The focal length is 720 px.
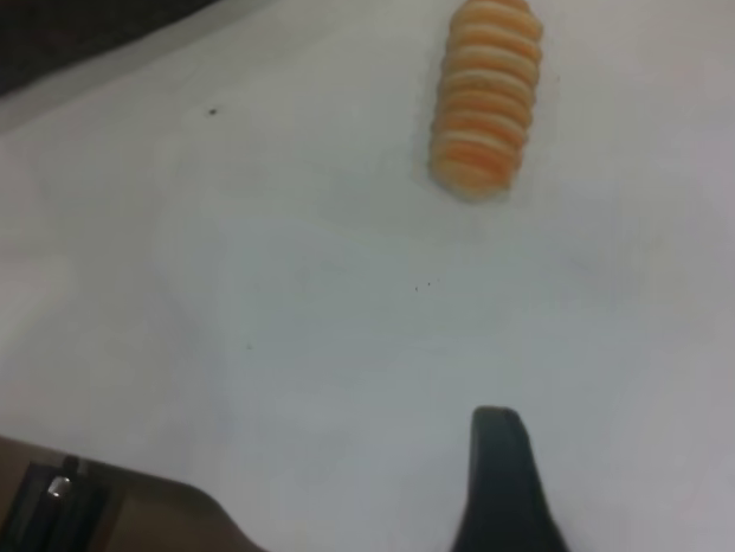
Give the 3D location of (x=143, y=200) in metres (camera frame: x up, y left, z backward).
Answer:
(0.051, 0.152, -0.490)

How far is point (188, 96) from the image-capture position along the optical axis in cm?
51.6

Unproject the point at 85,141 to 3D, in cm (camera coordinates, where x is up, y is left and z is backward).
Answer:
(9.4, 19.7, -50.7)

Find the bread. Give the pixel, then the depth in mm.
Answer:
(485, 94), 457 mm

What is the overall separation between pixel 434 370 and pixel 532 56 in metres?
0.215

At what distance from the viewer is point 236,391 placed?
44.4cm

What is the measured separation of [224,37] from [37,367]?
26.6 centimetres

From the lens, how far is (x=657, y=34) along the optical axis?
20.39 inches

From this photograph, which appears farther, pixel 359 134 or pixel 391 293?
pixel 359 134

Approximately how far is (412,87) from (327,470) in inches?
10.61

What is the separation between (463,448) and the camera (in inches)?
16.82

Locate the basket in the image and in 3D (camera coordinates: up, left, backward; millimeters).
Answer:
(75, 24), at (165, 191, -475)

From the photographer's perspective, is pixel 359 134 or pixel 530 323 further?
pixel 359 134

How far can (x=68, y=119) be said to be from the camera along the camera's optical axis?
514 mm

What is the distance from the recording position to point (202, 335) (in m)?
0.456

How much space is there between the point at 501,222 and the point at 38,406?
1.031 ft

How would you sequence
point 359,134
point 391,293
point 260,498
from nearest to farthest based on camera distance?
1. point 260,498
2. point 391,293
3. point 359,134

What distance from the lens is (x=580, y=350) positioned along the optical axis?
444 millimetres

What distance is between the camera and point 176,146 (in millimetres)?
503
